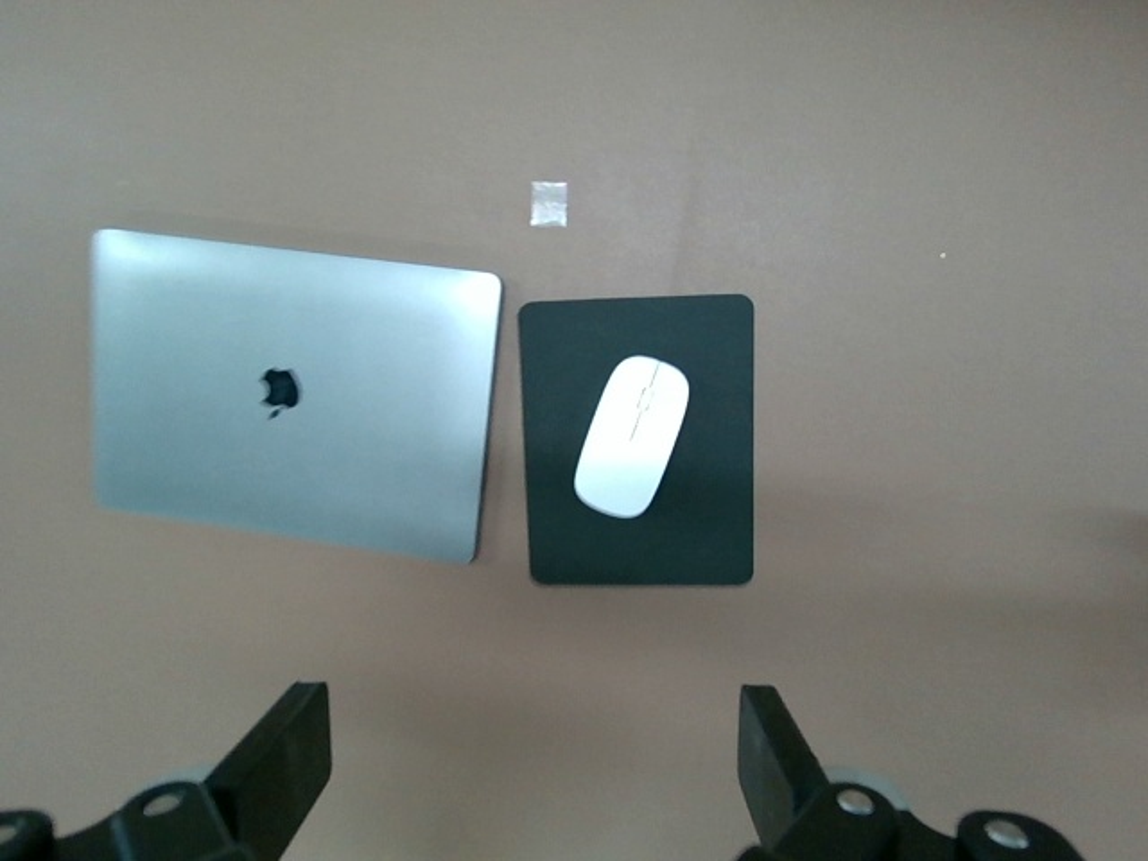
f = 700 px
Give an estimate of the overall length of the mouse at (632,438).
It measures roughly 11.6 centimetres.
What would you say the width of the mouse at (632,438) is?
The mouse at (632,438): about 5.9 centimetres.
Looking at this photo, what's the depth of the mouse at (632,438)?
Around 48.9 centimetres.
